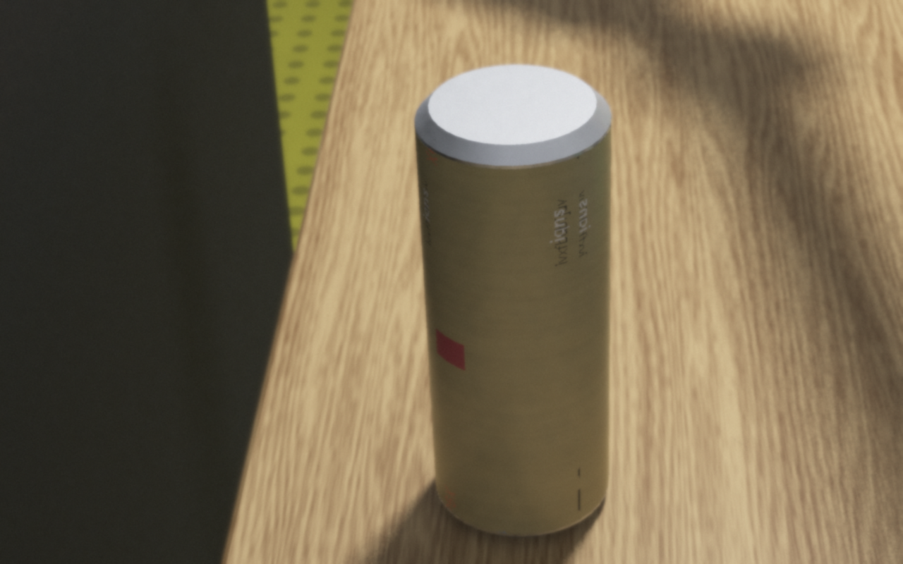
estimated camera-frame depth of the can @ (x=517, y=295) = 492 millimeters
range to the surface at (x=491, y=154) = 472 millimeters
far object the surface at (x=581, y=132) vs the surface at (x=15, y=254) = the surface at (x=15, y=254)
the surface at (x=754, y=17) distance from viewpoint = 832 millimeters
